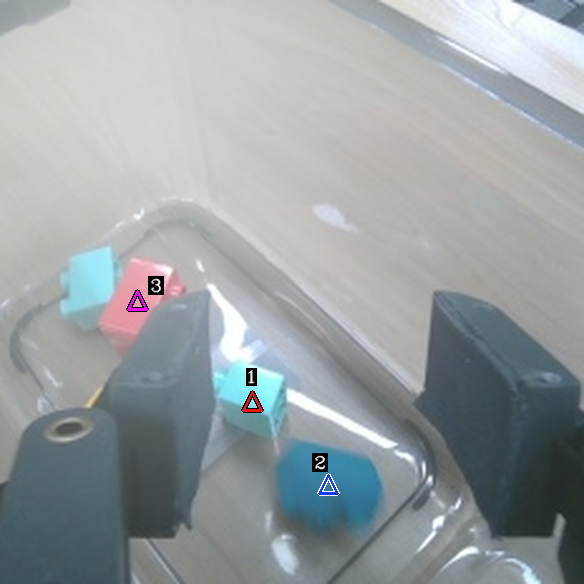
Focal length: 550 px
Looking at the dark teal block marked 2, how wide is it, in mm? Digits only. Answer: 39
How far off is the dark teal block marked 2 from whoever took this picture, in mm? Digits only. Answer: 197
